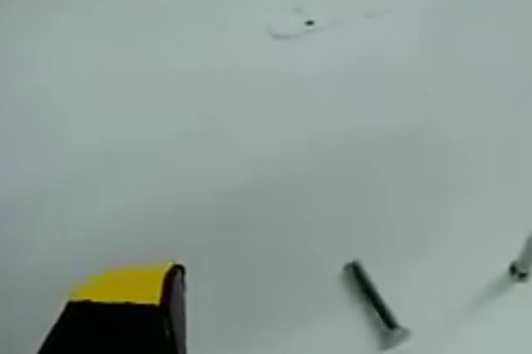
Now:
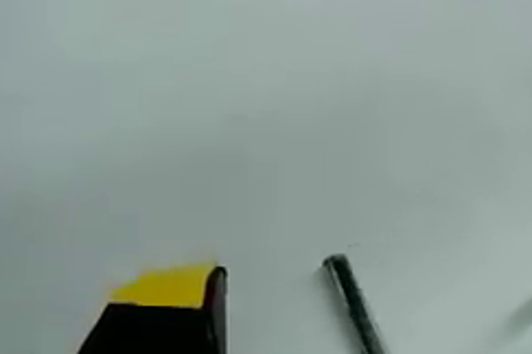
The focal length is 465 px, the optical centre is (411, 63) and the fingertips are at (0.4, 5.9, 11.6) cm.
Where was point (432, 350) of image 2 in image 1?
[428, 318]
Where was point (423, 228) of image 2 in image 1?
[414, 235]
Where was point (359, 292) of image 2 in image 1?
[373, 283]
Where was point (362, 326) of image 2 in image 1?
[378, 306]
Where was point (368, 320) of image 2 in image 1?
[382, 301]
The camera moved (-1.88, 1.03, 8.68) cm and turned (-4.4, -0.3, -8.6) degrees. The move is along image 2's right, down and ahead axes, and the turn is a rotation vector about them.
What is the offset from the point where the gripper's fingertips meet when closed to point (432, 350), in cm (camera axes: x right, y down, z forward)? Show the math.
In image 1: (428, 318)
Lens distortion: significant, but it mostly cancels in the depth
Without the rotation = (428, 318) rotated by (4.4, 0.3, 8.6) degrees = (395, 273)
Parallax in y = 273 - 350 = -77 px
Pixels from centre = 273 - 63 = 210 px
Depth = (focal length × move down - pixels from centre × move ahead) / parallax = (465 × 1.03 - 210 × 8.68) / (-77) = (478.95 - 1822.8) / (-77) = -1343.85 / (-77) = 17.5 cm
Right of the camera ≈ 0.9 cm
Down from the camera ≈ 12.6 cm
From the fingertips = (right, down, depth) - fingertips = (0.9, 12.6, 17.5) - (0.4, 5.9, 11.6) = (0.5, 6.7, 5.9) cm
If I closed now, would that point be between the fingertips? no
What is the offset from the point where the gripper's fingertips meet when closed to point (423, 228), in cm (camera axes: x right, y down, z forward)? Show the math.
In image 1: (414, 235)
Lens distortion: too large to triangulate
Depth by eye ≈ 21.9 cm
Right of the camera ≈ 0.6 cm
Down from the camera ≈ 8.1 cm
From the fingertips = (right, down, depth) - fingertips = (0.6, 8.1, 21.9) - (0.4, 5.9, 11.6) = (0.2, 2.2, 10.3) cm
If I closed now, would that point be between the fingertips? no
